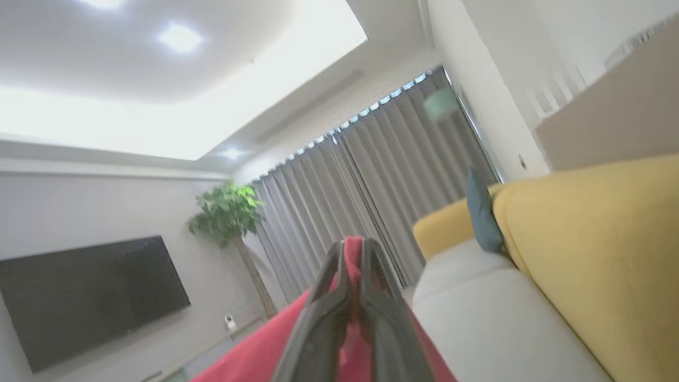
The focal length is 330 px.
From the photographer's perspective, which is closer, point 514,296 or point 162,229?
point 514,296

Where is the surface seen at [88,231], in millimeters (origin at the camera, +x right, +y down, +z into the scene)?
(-2005, 322, 2628)

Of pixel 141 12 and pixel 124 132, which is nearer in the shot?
pixel 141 12

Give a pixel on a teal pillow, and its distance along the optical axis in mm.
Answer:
[480,214], 1770 mm

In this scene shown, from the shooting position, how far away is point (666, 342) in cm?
39.6

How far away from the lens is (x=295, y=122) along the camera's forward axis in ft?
14.031

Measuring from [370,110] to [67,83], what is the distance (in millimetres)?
2811

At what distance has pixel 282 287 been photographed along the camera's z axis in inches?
173.93

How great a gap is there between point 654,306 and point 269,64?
311.3 cm

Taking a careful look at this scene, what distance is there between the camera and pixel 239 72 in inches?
117.13

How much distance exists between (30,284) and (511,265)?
286.5 centimetres

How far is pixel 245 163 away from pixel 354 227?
5.880 ft

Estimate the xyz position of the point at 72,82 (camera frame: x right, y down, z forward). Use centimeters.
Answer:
(-180.5, -73.5, 230.9)

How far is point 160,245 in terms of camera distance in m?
3.018

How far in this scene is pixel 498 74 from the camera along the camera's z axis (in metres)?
1.746

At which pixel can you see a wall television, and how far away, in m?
(86,297), 2.264 m

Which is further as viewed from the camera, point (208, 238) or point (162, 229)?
point (208, 238)

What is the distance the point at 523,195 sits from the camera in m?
1.139

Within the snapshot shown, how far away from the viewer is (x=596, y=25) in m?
1.229
